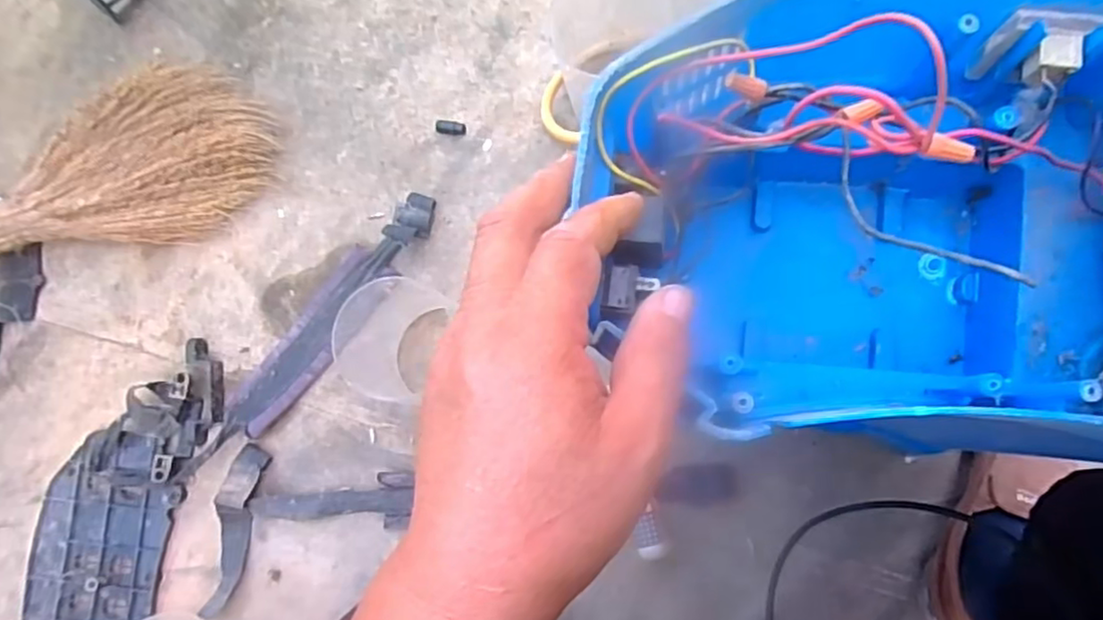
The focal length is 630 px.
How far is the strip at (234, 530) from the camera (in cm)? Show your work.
Endpoints: (252, 441), (210, 619)
Actual size ≈ 20.9 cm
Size in pixels = sqrt((252 - 210)^2 + (619 - 441)^2) = 183 px
Distance = focal length * actual size / size in pixels = 630 * 20.9 / 183 = 72.0 cm
